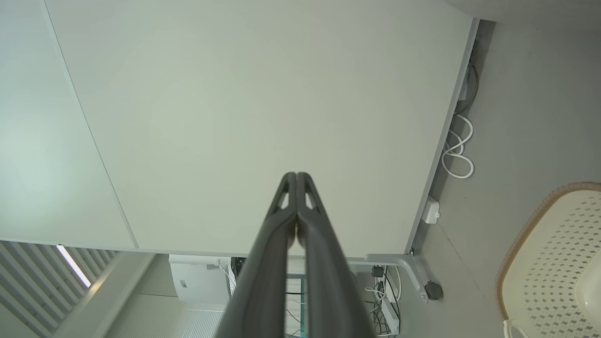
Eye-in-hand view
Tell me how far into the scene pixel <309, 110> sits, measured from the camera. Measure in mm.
~689 millimeters

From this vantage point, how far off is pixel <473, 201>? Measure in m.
~0.68 meters

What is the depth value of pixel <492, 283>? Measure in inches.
~23 inches

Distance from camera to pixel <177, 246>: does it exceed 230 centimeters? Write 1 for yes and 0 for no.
0

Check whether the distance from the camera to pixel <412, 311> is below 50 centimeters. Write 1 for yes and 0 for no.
0

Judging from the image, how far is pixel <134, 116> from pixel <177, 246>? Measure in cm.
~57 centimeters

